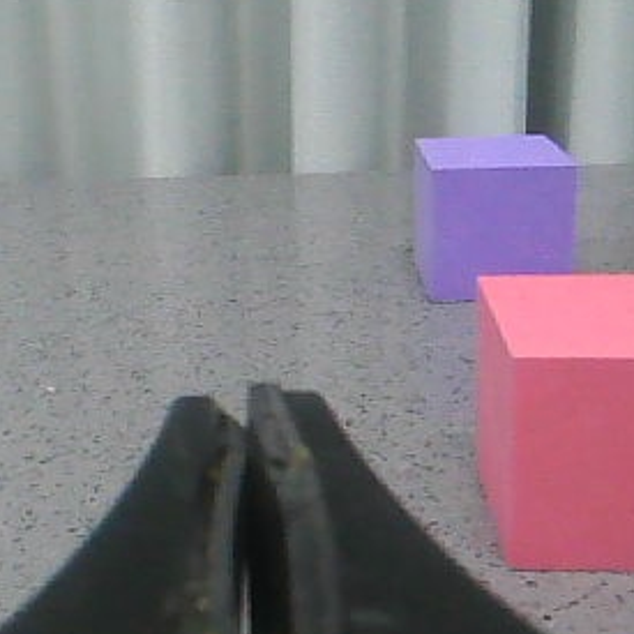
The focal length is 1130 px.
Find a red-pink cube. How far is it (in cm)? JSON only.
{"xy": [616, 423], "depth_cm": 28.4}
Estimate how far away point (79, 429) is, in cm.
38.5
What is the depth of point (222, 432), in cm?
10.8
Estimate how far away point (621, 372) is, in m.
0.280
